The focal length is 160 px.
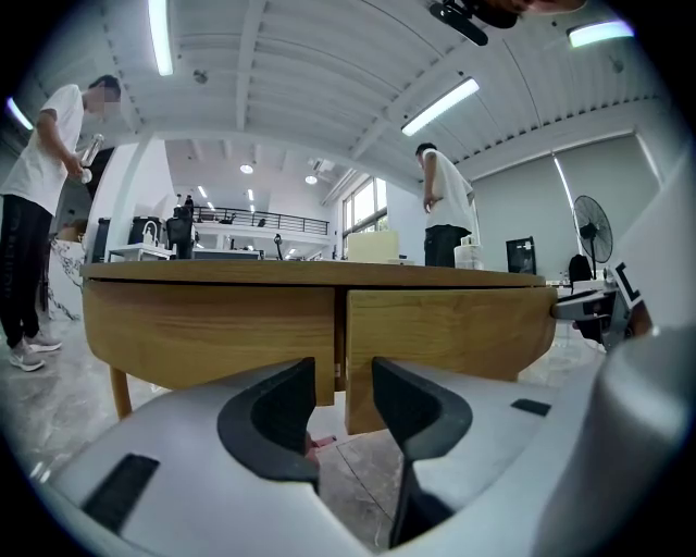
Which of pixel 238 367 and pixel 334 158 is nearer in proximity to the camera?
pixel 238 367

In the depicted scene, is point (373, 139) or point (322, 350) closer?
point (322, 350)

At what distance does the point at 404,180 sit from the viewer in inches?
129.39

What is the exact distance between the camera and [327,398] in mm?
140

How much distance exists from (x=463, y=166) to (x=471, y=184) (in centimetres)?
39.3

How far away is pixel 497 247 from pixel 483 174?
4.804 ft

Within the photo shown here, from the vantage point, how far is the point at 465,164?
252.1 centimetres

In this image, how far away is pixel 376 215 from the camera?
17.276 feet

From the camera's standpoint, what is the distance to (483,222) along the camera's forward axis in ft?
8.338

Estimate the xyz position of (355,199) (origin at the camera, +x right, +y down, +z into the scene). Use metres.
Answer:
(0.302, -3.098, 6.073)

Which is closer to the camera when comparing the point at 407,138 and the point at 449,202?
the point at 449,202

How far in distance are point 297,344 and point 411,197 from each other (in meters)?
4.688

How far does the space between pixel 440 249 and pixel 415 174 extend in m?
3.231

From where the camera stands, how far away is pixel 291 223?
576.3 centimetres

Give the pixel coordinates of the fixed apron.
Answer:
(207, 333)

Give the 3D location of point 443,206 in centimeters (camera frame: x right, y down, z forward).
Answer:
(69.8, -53.0, 104.6)

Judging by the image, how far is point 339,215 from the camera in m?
6.121

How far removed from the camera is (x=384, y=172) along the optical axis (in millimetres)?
3007
